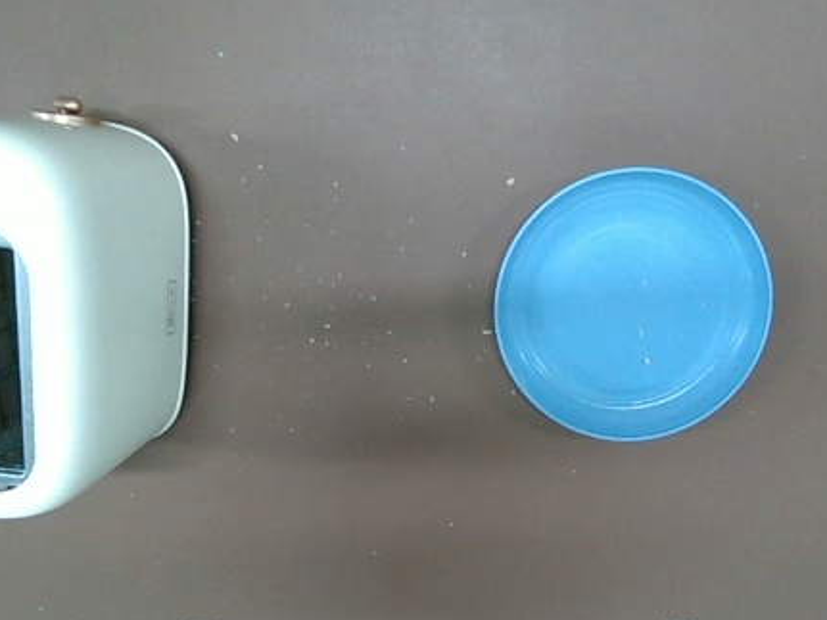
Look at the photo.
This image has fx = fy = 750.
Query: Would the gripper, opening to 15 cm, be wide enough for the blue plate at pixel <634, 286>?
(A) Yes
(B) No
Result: B
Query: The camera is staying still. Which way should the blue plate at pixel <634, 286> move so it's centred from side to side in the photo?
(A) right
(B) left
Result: B
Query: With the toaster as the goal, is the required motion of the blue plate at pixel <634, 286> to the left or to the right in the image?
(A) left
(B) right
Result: A
